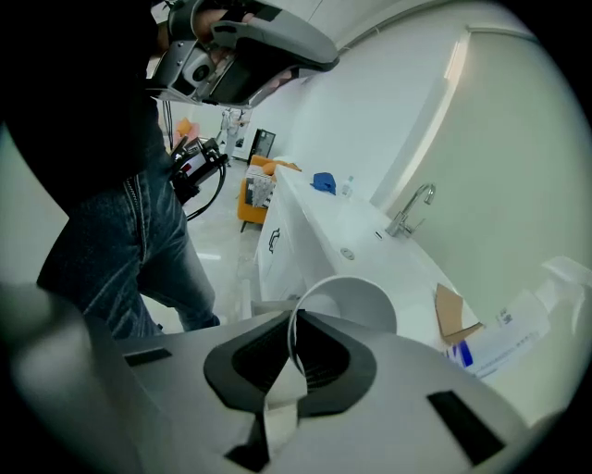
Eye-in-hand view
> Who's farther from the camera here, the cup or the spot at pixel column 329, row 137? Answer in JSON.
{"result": "spot at pixel column 329, row 137"}
